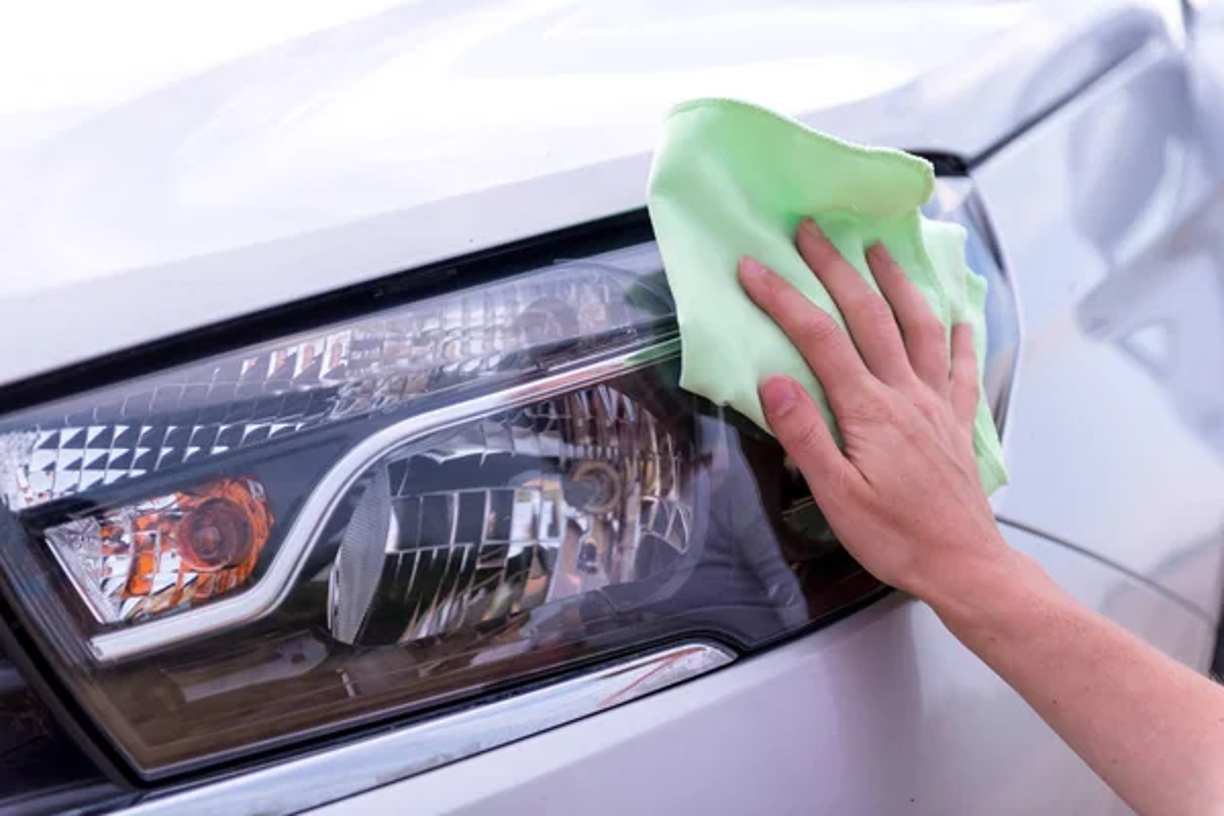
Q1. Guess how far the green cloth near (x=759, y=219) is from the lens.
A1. roughly 91.4 cm

